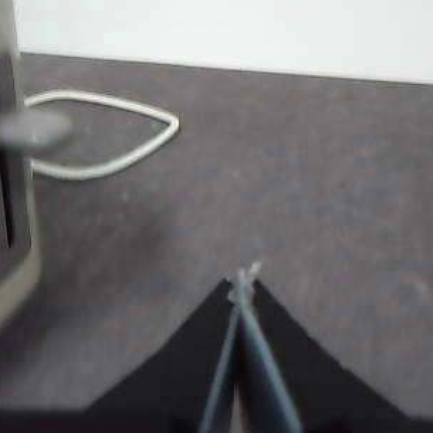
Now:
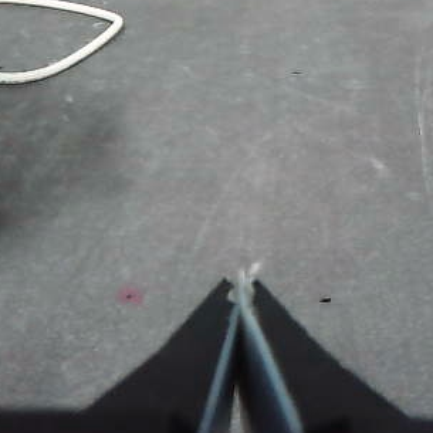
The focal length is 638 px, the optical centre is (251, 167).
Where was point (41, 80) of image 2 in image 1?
[101, 178]
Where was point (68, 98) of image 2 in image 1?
[125, 197]
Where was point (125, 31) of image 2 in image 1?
[181, 134]
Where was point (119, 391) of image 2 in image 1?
on the gripper
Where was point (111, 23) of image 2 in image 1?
[168, 125]
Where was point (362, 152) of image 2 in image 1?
[404, 273]
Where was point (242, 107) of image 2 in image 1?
[288, 217]
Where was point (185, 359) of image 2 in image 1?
on the gripper
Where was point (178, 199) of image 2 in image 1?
hidden
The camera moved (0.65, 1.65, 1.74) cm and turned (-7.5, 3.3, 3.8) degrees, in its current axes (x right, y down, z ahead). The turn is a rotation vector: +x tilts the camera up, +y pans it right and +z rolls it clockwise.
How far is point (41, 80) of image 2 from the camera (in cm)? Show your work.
Same point in image 1: (101, 178)
Lens distortion: small
Without the rotation = (101, 178) rotated by (7.5, -3.3, -3.8) degrees = (59, 105)
Shift in y = 105 - 80 = 25 px
Pixels from centre = 105 - 167 = -62 px
Depth = (focal length · move down - pixels from centre · move ahead) / shift = (638 · 1.65 - (-62) · 1.74) / 25 = (1052.7 - (-107.88)) / 25 = 1160.58 / 25 = 46.4 cm
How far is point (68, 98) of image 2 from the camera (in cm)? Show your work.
Same point in image 1: (125, 197)
Lens distortion: small
Without the rotation = (125, 197) rotated by (7.5, -3.3, -3.8) degrees = (86, 123)
Shift in y = 123 - 98 = 25 px
Pixels from centre = 123 - 167 = -44 px
Depth = (focal length · move down - pixels from centre · move ahead) / shift = (638 · 1.65 - (-44) · 1.74) / 25 = (1052.7 - (-76.56)) / 25 = 1129.26 / 25 = 45.2 cm
